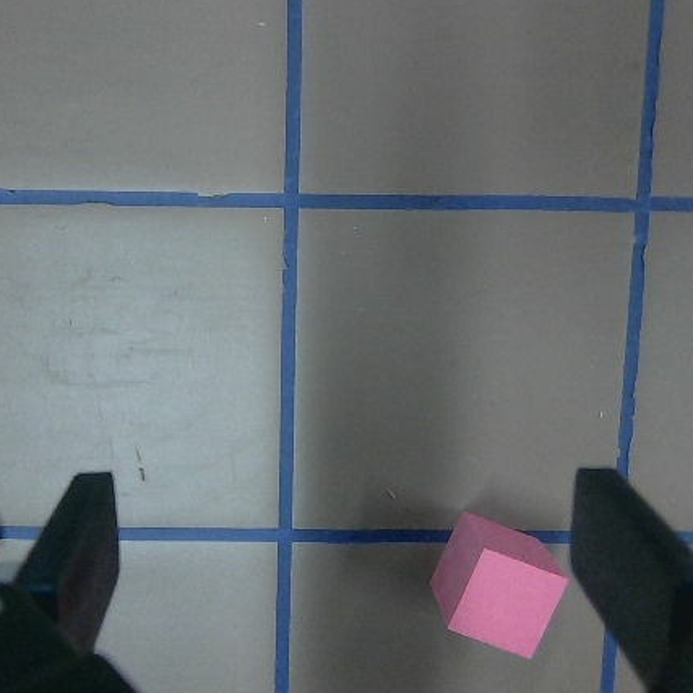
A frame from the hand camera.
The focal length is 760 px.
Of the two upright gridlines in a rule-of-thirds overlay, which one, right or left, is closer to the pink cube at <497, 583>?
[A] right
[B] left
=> [A] right
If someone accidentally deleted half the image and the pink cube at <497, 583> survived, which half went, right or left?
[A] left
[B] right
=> [A] left
